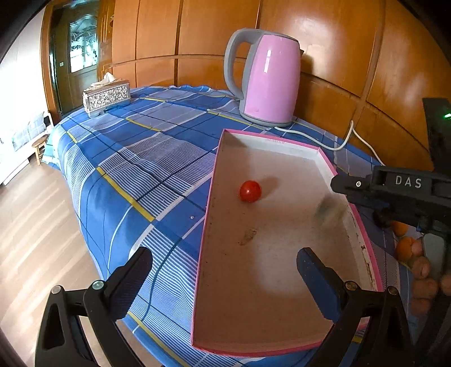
Question: Suppose the small red tomato located at <249, 190> and the pink kettle traded spots. Would the small red tomato located at <249, 190> then be farther from the camera than the pink kettle?
Answer: yes

Question: At a constant speed, which of the small red tomato located at <249, 190> or the pink kettle would the camera reach later if heading straight for it?
Answer: the pink kettle

